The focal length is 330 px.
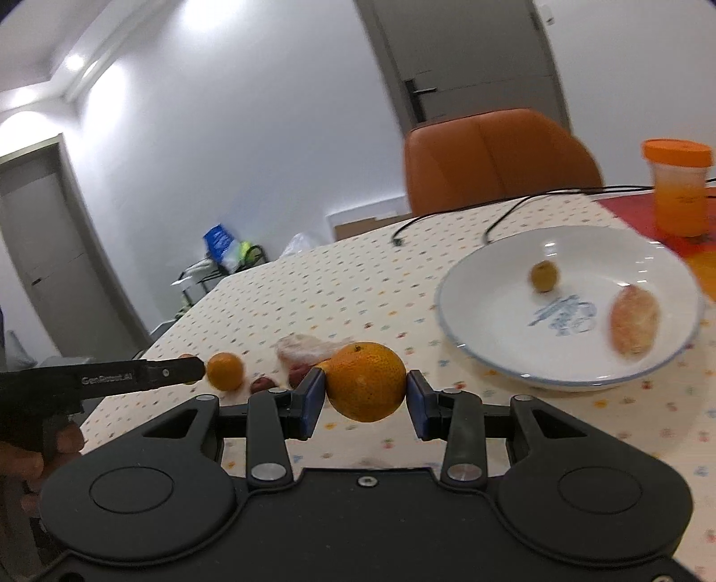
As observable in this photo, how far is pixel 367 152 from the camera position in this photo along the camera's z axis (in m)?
1.633

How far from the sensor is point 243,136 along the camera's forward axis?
1.672 m

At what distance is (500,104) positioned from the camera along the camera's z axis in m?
1.366

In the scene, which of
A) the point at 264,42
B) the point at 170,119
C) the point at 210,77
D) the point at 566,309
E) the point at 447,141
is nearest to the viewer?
the point at 566,309

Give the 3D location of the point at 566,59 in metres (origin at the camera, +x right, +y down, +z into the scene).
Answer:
(0.921, -1.105, 1.048)

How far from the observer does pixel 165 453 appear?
0.181 feet

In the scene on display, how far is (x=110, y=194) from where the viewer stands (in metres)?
2.000

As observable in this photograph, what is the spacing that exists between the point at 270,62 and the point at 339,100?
473 mm

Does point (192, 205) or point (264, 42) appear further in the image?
point (192, 205)

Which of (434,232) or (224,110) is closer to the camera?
(434,232)

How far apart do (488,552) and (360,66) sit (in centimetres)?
182.2

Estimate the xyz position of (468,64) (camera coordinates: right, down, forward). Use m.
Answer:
(0.494, -1.142, 1.295)

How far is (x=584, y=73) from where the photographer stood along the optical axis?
0.958m

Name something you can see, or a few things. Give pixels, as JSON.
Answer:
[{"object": "white plate", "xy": [492, 358]}]

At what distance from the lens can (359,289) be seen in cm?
39.7

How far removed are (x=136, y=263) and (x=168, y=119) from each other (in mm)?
1243

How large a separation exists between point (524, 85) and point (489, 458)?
5.774ft

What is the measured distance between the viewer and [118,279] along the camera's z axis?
2.209 metres
